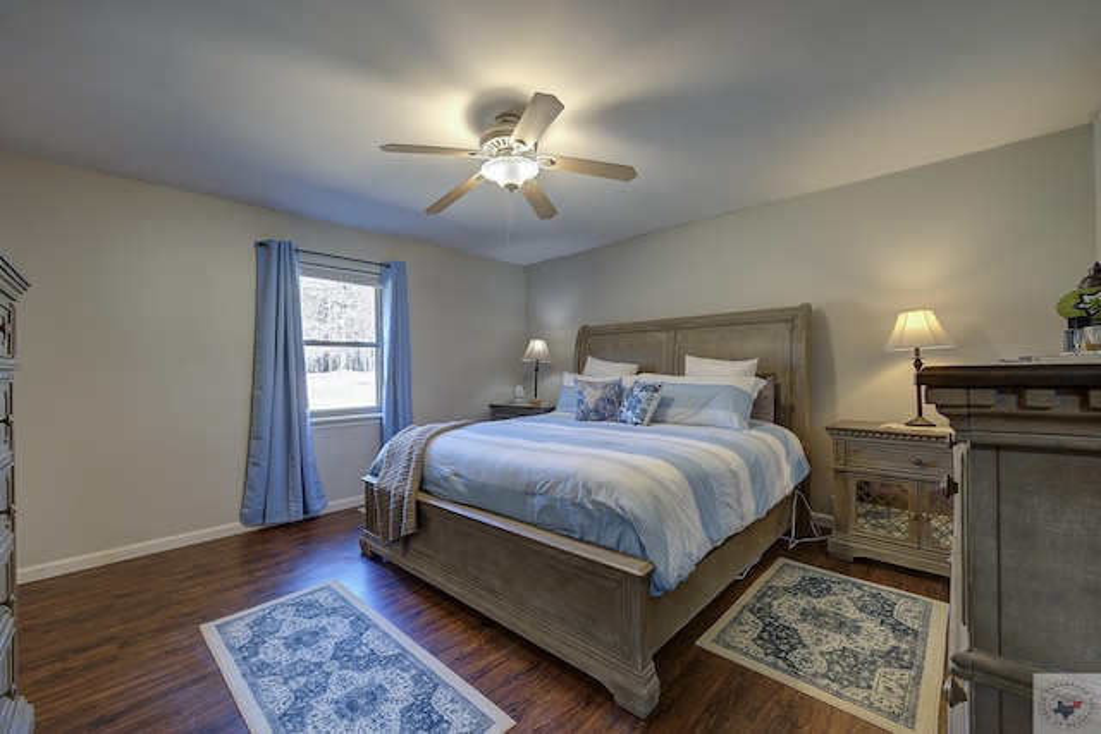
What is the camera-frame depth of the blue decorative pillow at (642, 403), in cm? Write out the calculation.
Edge pixels: (639, 381), (639, 425)
True size across the line of sight ≈ 30.0 cm
Size in pixels = 425 − 381 = 44 px
Focal length ≈ 460 px
Distance = focal length × true size / size in pixels = 460 × 30.0 / 44 = 313.6 cm
